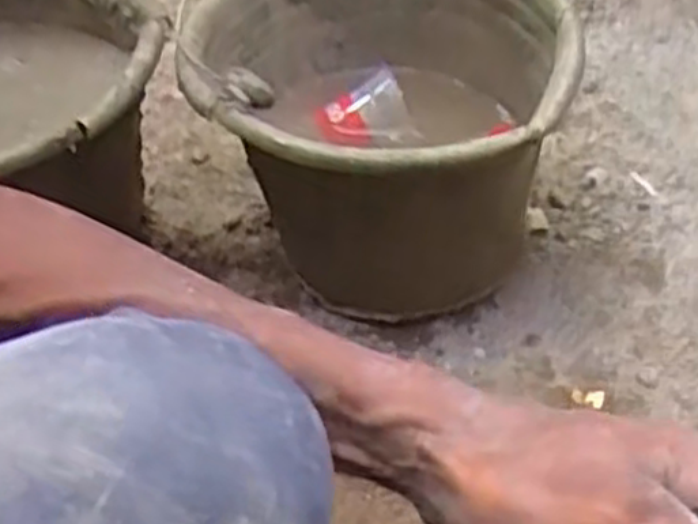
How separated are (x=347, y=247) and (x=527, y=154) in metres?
0.222

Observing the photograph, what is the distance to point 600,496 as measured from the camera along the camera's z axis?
1.016 ft

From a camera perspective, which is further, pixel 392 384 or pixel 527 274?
pixel 527 274

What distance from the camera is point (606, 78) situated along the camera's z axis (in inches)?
41.06

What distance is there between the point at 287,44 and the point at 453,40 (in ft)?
0.463

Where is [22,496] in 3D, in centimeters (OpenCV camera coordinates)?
(-8.2, 5.9, 25.9)

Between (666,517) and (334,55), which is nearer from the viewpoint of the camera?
(666,517)

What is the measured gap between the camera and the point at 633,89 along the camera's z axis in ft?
3.392

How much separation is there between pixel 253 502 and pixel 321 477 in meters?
0.039

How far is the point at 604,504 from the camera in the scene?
0.307m

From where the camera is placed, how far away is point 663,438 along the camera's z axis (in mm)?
322

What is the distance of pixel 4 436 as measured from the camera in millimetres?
266

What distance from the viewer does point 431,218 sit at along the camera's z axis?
2.452ft

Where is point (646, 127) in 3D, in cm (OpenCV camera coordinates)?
(28.6, -12.9, 97.0)

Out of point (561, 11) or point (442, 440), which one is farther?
point (561, 11)

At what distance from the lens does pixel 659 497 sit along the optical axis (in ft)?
1.022

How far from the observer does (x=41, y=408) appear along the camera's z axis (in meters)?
0.267

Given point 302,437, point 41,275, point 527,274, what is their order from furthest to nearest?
point 527,274 → point 41,275 → point 302,437

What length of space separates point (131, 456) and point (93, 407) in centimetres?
1.7

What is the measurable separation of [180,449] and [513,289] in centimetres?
58.8

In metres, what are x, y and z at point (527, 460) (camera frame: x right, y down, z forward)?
(0.056, 0.062, 0.320)

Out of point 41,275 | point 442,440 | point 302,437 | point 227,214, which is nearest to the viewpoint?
point 302,437

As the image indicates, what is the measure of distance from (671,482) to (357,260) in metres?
0.548
